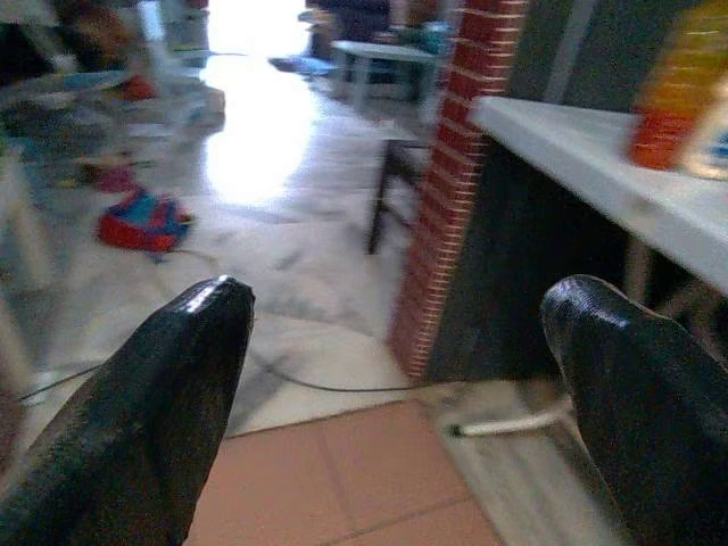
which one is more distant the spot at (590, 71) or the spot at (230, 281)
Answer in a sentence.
The spot at (590, 71) is more distant.
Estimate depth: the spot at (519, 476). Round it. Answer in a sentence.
It's roughly 96cm from the lens.
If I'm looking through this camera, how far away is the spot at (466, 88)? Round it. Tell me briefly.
Around 82cm.
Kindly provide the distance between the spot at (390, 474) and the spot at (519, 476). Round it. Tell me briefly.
Roughly 27cm in a straight line.
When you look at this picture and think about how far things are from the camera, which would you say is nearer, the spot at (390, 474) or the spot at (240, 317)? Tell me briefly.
The spot at (240, 317).
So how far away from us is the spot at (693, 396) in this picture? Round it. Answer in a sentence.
It's 6cm away.
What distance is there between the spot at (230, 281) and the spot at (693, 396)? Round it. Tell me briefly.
Around 8cm, point to point.
